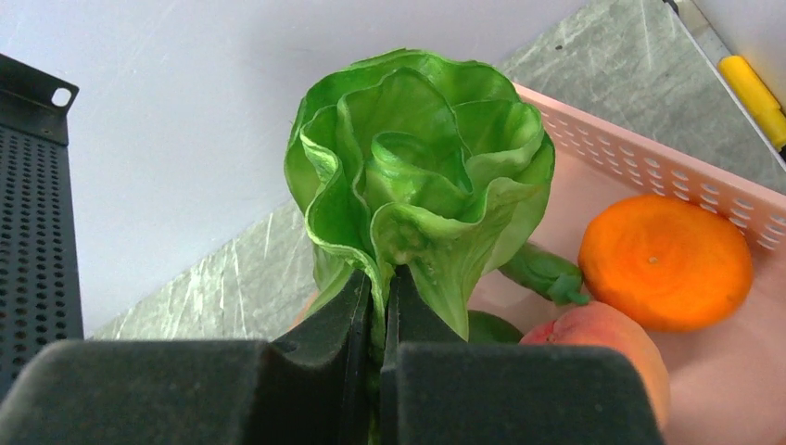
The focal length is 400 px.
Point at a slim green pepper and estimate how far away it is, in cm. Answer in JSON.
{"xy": [538, 269], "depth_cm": 24.4}
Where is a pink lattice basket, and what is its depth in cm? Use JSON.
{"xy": [724, 359], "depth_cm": 22.7}
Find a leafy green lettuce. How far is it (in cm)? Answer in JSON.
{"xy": [418, 162], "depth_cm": 12.3}
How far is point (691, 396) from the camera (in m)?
0.23
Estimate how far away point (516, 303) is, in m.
0.31
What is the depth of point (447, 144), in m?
0.13
